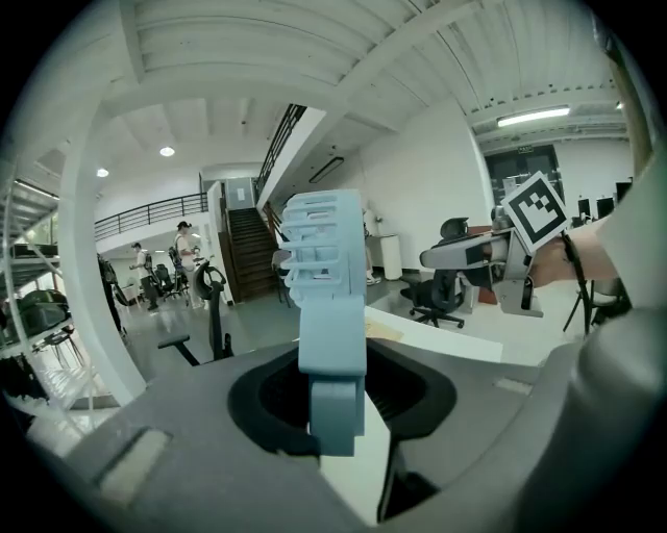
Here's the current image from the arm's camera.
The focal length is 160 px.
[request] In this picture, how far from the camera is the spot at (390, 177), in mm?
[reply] Approx. 2498 mm
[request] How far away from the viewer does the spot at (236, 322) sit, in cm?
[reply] Approx. 185 cm
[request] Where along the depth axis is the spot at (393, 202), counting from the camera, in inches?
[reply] Approx. 102 in
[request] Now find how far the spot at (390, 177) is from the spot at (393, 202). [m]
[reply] Approx. 0.45 m
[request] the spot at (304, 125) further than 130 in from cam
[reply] No
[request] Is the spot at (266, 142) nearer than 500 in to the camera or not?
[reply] Yes
